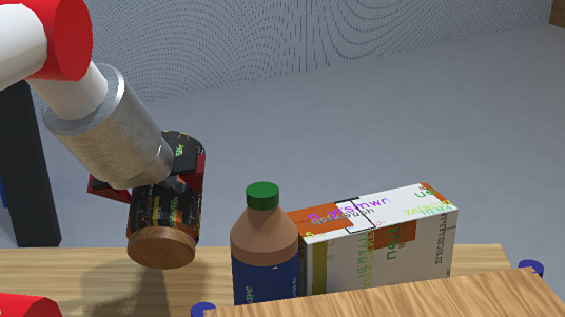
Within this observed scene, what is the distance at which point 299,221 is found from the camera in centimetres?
65.9

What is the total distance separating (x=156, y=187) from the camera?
2.125 ft

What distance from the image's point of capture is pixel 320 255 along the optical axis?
636 mm

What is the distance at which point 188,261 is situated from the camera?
2.151 feet

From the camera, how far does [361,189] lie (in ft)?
8.305

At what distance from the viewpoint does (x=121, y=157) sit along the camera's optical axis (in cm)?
56.6

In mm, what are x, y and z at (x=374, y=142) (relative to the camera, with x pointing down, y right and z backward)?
(-66, 391, -2887)

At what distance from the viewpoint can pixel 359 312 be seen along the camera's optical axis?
1.033 ft

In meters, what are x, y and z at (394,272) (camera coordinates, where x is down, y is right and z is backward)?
(0.115, 0.113, -0.681)

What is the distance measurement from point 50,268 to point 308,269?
31.5 centimetres

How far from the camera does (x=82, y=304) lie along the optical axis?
0.705m
